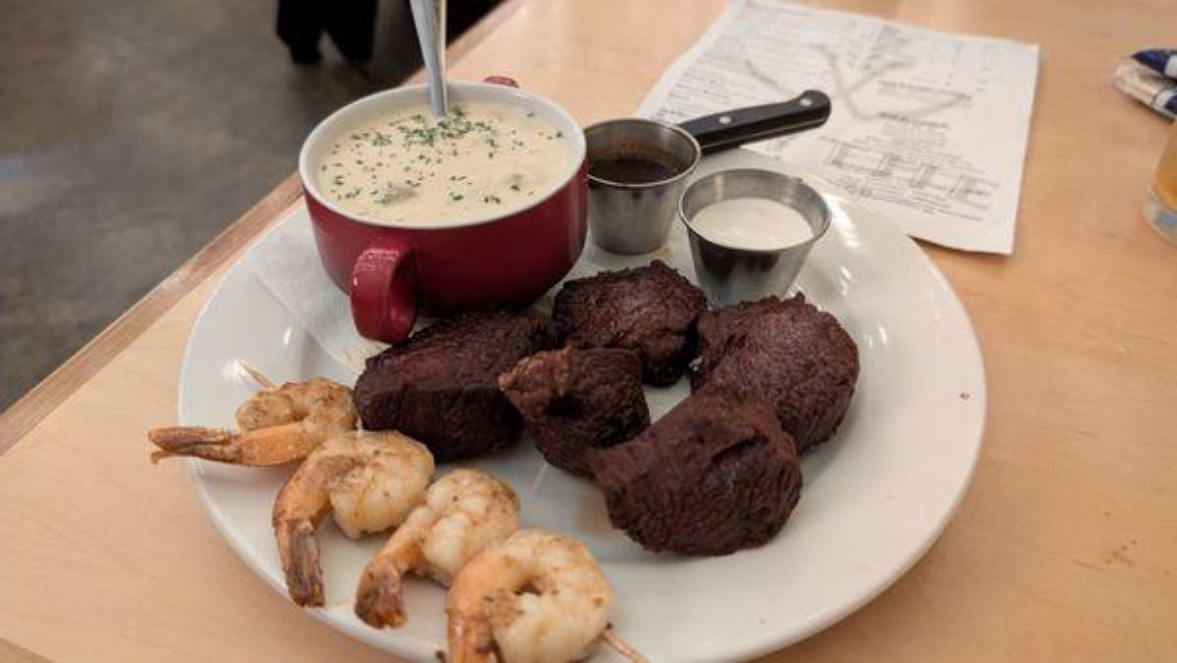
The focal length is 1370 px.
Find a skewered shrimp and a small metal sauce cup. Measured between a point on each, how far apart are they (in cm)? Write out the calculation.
Skewered shrimp: at (267, 424), depth ≈ 48.9 cm
Small metal sauce cup: at (742, 261), depth ≈ 55.8 cm
Gap across the image ≈ 18.8 cm
Depth gap = 55.8 - 48.9 = 6.9 cm
Total distance = √(gap across the image² + depth gap²) = √(18.8² + 6.9²) = 20.0 cm
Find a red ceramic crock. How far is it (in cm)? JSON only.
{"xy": [446, 246], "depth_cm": 51.1}
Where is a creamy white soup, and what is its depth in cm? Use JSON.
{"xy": [444, 163], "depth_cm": 56.7}
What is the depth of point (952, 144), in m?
0.714
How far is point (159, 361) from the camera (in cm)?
56.1
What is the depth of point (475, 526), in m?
0.448
